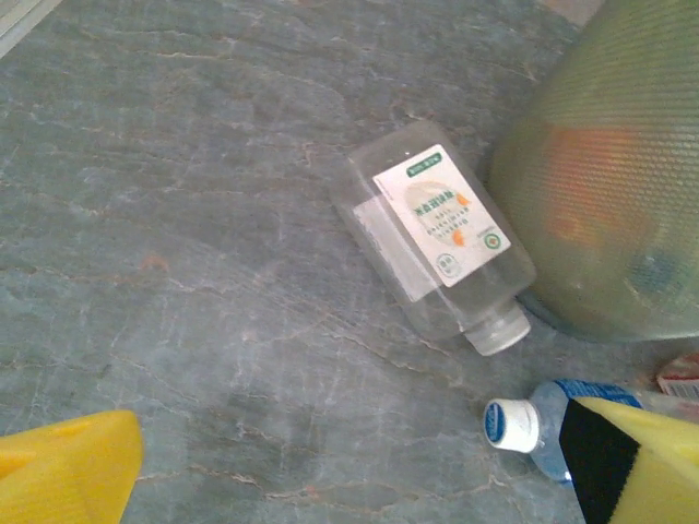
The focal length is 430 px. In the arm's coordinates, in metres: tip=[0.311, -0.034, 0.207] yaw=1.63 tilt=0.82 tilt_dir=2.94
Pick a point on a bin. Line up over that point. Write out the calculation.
Bin: pixel (612, 164)
Going straight down, the gripper lands at: (271, 416)
Error right in the picture: about 0.156 m
Error up in the picture: about 0.122 m
Picture right, in the arm's axes = (cos(yaw), sin(yaw)) = (cos(1.63), sin(1.63)) = (-0.059, 0.998)
Picture up, in the arm's axes = (-sin(yaw), cos(yaw)) = (-0.998, -0.059)
Move = error right * picture right + error up * picture up = 0.156 * (-0.059, 0.998) + 0.122 * (-0.998, -0.059) = (-0.131, 0.148) m
Goal = tip + move = (0.311, -0.034) + (-0.131, 0.148) = (0.180, 0.114) m
Length of the move = sqrt((-0.131)^2 + 0.148^2) = 0.198 m
Lined up to begin with (within 0.02 m)? 0.198 >= 0.02, so no
